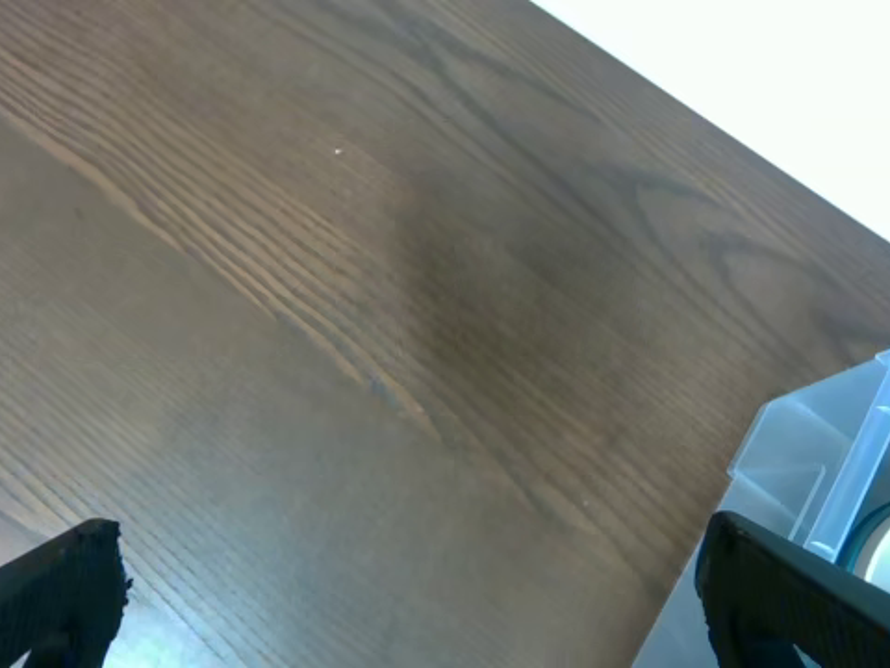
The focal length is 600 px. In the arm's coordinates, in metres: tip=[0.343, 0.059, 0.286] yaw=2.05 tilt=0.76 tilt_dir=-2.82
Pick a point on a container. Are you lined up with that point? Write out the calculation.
Container: pixel (870, 438)
Going straight down, the gripper lands at: (324, 524)
Offset right in the picture ~ 0.256 m
Offset up in the picture ~ 0.042 m
Picture right, in the arm's axes = (cos(yaw), sin(yaw)) = (cos(2.05), sin(2.05)) = (-0.461, 0.887)
Picture up, in the arm's axes = (-sin(yaw), cos(yaw)) = (-0.887, -0.461)
Move = offset right * picture right + offset up * picture up = 0.256 * (-0.461, 0.887) + 0.042 * (-0.887, -0.461) = (-0.155, 0.208) m
New position = tip + move = (0.343, 0.059) + (-0.155, 0.208) = (0.188, 0.267) m
Length of the move = sqrt((-0.155)**2 + 0.208**2) = 0.259 m
Lined up (within 0.02 m)? 0.259 >= 0.02, so no
